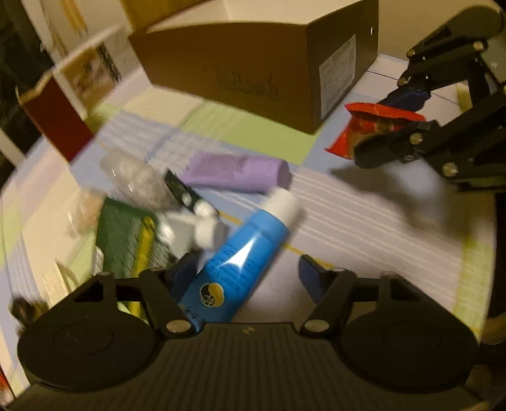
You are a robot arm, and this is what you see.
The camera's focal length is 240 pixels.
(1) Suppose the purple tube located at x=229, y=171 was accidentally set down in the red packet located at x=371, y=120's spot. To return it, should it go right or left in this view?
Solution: left
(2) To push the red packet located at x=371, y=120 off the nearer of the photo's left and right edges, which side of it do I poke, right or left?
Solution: left
